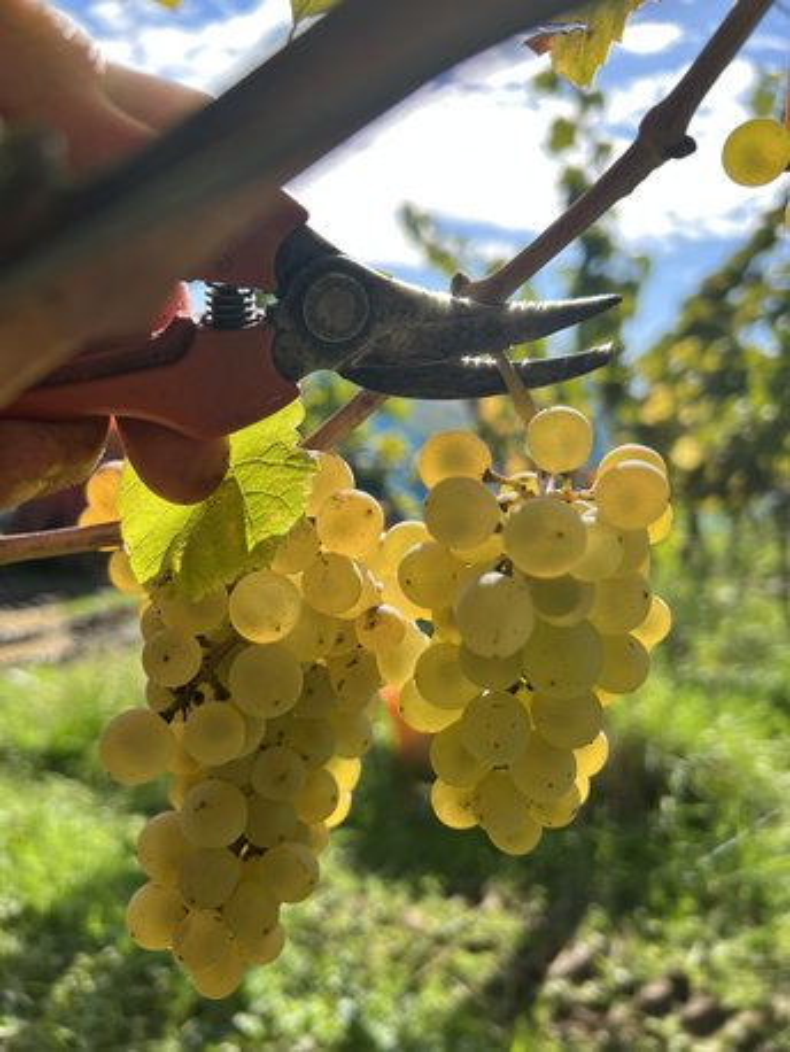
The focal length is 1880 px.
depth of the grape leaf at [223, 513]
413 mm.
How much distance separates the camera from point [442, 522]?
393 mm.
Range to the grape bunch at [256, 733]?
440 mm.
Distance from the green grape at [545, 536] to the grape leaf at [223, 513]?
74 mm.
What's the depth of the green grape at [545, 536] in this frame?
385 mm.
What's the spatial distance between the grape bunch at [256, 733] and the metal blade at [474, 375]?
100 mm.
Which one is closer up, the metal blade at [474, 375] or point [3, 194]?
Point [3, 194].
